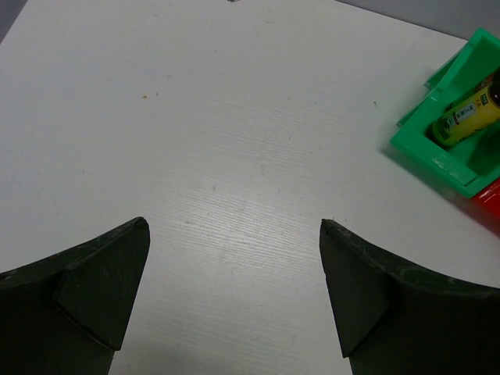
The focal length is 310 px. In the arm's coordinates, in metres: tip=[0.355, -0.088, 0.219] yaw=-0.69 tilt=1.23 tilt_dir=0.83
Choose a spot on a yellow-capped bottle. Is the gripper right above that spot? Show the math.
Yellow-capped bottle: at (478, 111)
Going straight down, the gripper lands at: (213, 267)
Error right in the picture ≈ 0.287 m
Error up in the picture ≈ 0.167 m
Picture right, in the arm's axes = (cos(yaw), sin(yaw)) = (cos(-0.69), sin(-0.69)) = (0.771, -0.637)
Picture up, in the arm's axes = (-sin(yaw), cos(yaw)) = (0.637, 0.771)
Move = error right × picture right + error up × picture up = 0.287 × (0.771, -0.637) + 0.167 × (0.637, 0.771) = (0.328, -0.054) m
Target = tip + move = (0.355, -0.088) + (0.328, -0.054) = (0.683, -0.142) m
Length of the move = √(0.328² + (-0.054)²) = 0.332 m
Lined up (within 0.02 m)? 0.332 ≥ 0.02, so no
